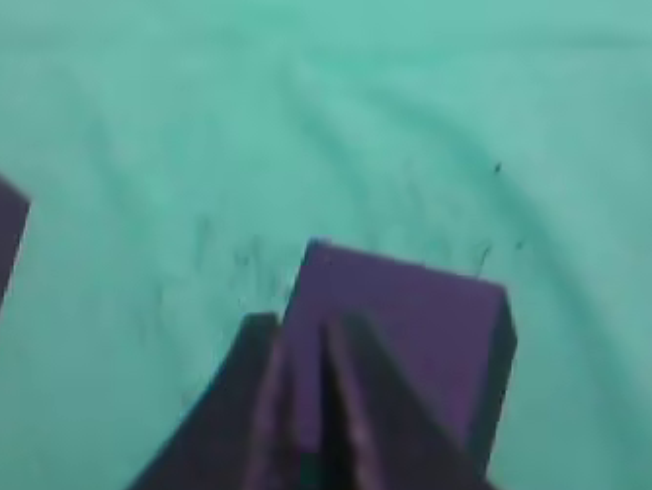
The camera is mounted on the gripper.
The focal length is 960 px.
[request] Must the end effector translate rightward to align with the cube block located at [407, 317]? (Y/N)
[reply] Y
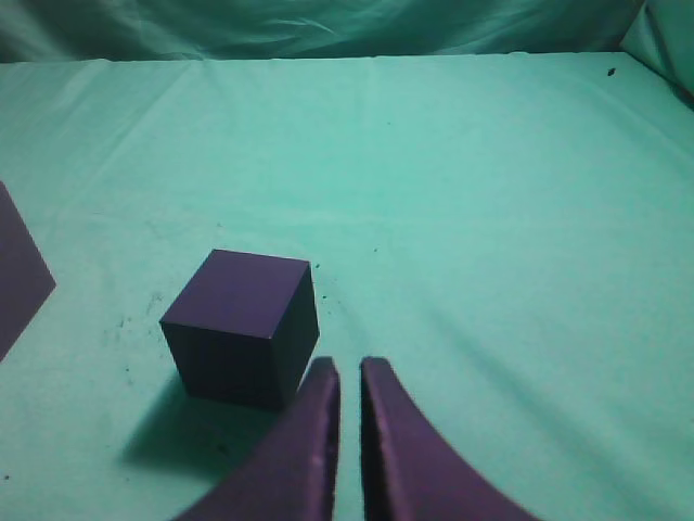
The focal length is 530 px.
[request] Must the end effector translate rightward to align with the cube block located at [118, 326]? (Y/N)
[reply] N
